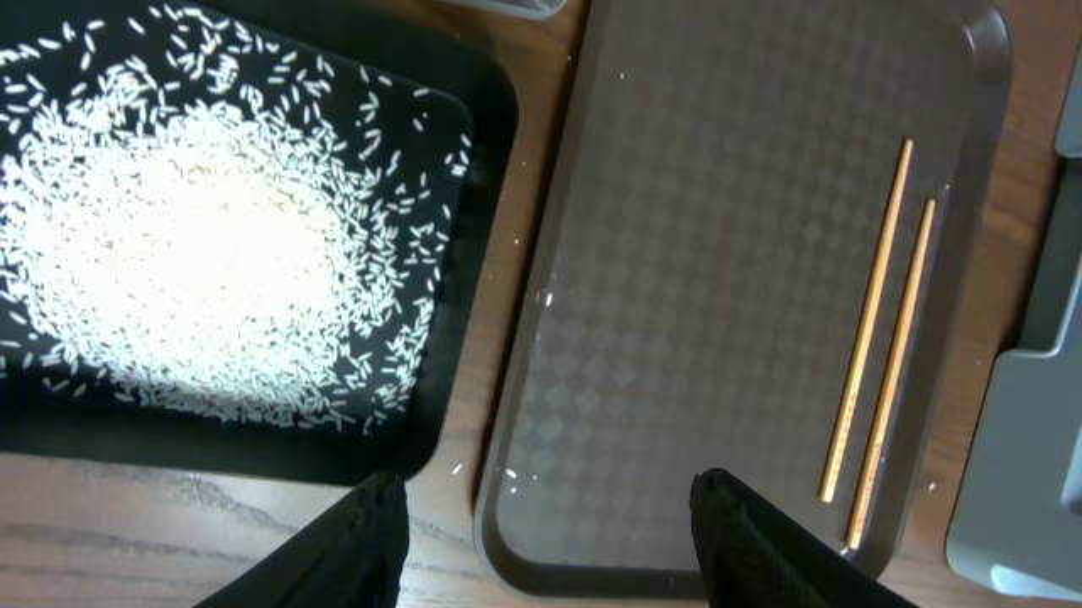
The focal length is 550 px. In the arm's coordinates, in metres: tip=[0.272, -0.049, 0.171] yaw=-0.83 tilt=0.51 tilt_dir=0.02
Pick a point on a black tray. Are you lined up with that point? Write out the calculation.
Black tray: pixel (98, 429)
Where the gripper would land: (411, 347)
Error right in the picture ≈ -0.121 m
Error up in the picture ≈ -0.025 m
Picture right, in the arm's axes = (cos(yaw), sin(yaw)) = (cos(-0.83), sin(-0.83)) = (0.675, -0.738)
Picture up, in the arm's axes = (-sin(yaw), cos(yaw)) = (0.738, 0.675)
Move = error right * picture right + error up * picture up = -0.121 * (0.675, -0.738) + (-0.025) * (0.738, 0.675) = (-0.100, 0.072) m
Target = tip + move = (0.272, -0.049) + (-0.100, 0.072) = (0.172, 0.023) m
Distance to move = sqrt((-0.100)^2 + 0.072^2) = 0.123 m
Lined up (within 0.02 m)? 0.123 >= 0.02, so no
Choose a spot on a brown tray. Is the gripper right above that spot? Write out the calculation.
Brown tray: pixel (753, 100)
Where the gripper would land: (411, 347)
Error right in the picture ≈ 0.190 m
Error up in the picture ≈ 0.135 m
Picture right, in the arm's axes = (cos(yaw), sin(yaw)) = (cos(-0.83), sin(-0.83)) = (0.675, -0.738)
Picture up, in the arm's axes = (-sin(yaw), cos(yaw)) = (0.738, 0.675)
Move = error right * picture right + error up * picture up = 0.190 * (0.675, -0.738) + 0.135 * (0.738, 0.675) = (0.228, -0.049) m
Target = tip + move = (0.272, -0.049) + (0.228, -0.049) = (0.500, -0.098) m
Distance to move = sqrt(0.228^2 + (-0.049)^2) = 0.233 m
Lined up (within 0.02 m)? 0.233 >= 0.02, so no
